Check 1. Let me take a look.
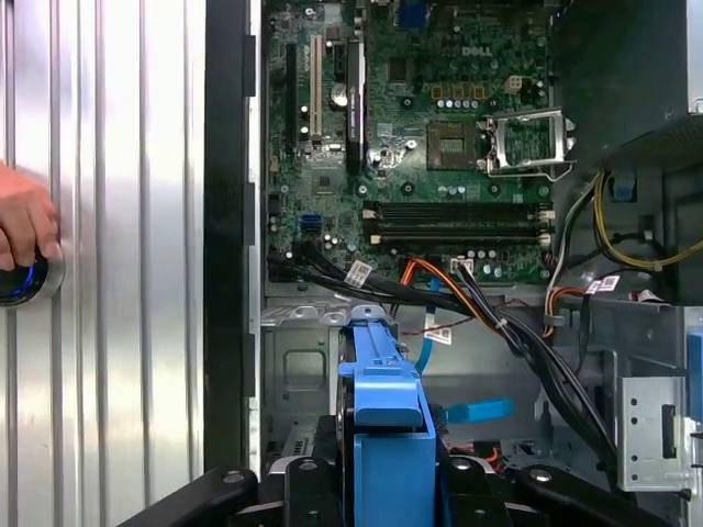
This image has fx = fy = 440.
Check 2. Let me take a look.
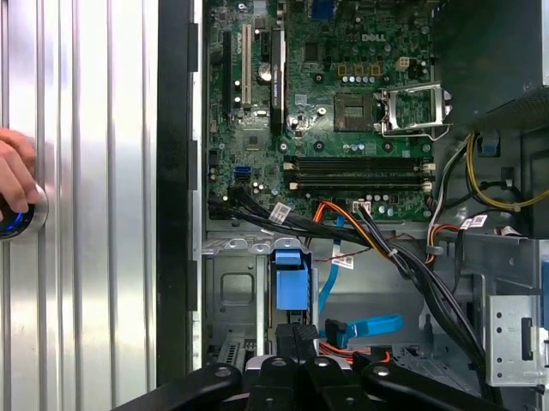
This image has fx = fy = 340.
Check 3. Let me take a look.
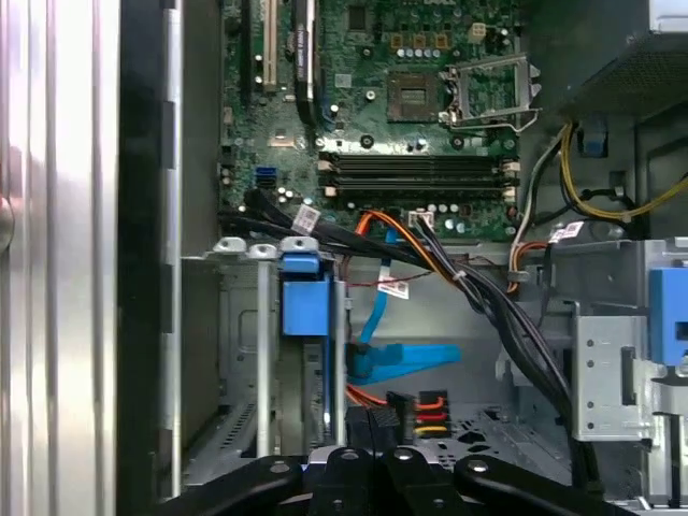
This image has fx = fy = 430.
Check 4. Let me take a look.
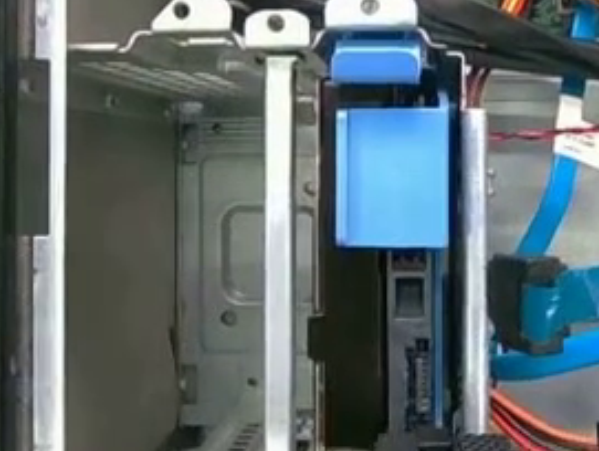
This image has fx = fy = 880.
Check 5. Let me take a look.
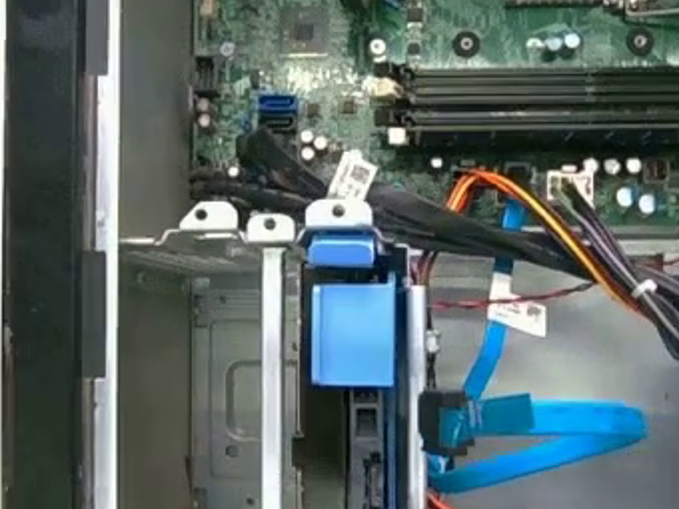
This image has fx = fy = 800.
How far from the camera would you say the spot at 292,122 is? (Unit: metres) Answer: 0.347
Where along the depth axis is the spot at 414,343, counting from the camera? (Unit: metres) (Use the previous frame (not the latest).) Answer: 0.171
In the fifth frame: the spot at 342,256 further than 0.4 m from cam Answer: no
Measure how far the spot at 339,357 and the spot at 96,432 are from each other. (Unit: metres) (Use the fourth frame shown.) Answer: 0.089
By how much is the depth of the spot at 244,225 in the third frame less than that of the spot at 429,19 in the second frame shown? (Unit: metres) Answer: 0.073
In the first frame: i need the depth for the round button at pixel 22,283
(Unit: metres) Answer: 0.357
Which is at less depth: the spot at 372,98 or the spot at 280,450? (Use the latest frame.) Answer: spot at 280,450
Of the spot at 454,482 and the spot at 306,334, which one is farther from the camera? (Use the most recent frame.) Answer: spot at 454,482
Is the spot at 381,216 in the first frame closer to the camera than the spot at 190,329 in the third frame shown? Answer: no
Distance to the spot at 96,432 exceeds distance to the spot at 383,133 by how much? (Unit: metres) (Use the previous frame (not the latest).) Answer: 0.070
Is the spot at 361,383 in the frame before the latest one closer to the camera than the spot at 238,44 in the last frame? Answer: yes
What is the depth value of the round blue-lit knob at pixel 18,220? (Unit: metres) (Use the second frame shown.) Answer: 0.355
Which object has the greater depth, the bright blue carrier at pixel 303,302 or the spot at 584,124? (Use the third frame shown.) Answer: spot at 584,124
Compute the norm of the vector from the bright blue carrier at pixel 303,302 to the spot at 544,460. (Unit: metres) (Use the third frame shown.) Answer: 0.192
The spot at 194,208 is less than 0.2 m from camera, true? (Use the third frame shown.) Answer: no
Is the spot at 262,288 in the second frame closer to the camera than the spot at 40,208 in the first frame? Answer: yes
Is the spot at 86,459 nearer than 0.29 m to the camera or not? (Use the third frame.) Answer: no
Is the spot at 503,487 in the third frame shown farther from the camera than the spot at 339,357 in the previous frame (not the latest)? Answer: no
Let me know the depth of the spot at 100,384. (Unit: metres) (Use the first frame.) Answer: 0.386
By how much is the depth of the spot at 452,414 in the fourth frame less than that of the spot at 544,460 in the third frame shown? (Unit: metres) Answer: 0.092
